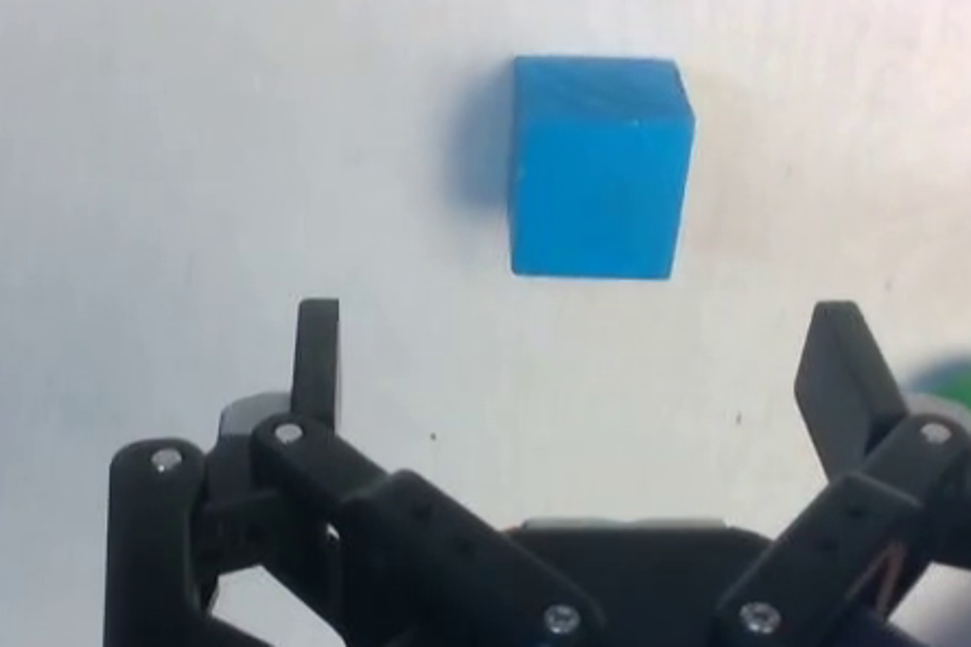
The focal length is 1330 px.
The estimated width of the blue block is 5.0 centimetres.
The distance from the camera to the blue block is 37.3 centimetres.
